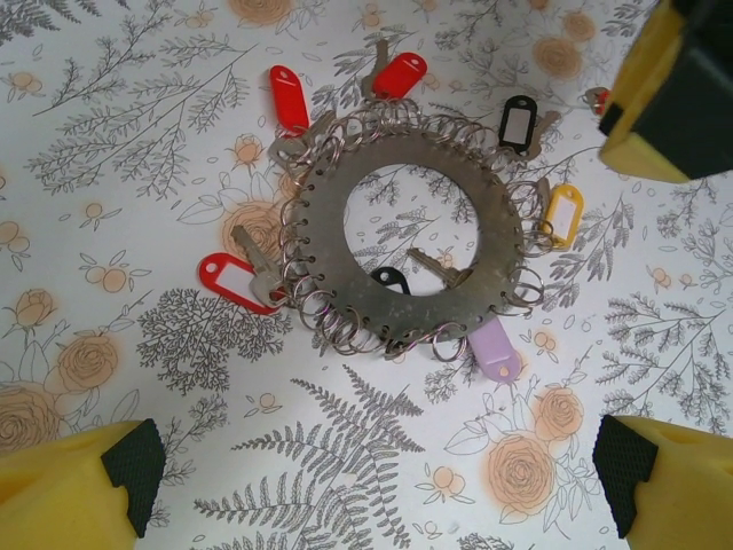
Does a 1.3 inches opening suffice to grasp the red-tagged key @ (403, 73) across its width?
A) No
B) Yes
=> B) Yes
